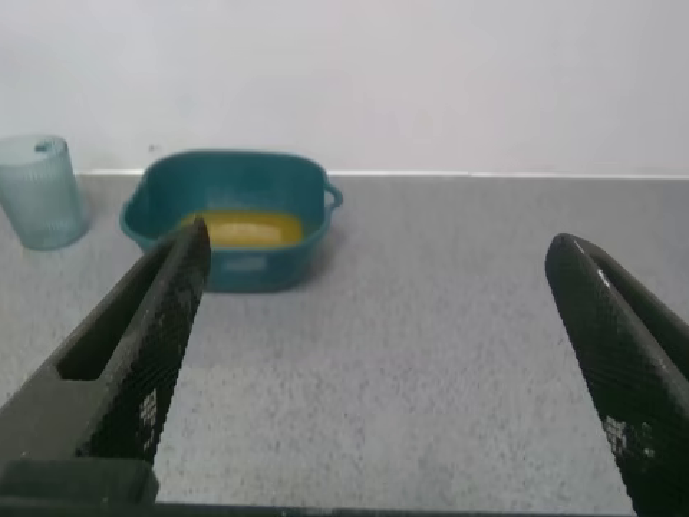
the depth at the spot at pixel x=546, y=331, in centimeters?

48.3 centimeters

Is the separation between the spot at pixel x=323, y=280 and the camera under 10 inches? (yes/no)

no

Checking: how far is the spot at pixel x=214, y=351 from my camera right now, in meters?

0.429 meters

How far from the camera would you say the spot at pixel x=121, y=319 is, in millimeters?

89 millimeters

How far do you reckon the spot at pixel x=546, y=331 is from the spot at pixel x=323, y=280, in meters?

0.241 meters

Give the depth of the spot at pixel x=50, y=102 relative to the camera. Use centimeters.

63.1 centimeters

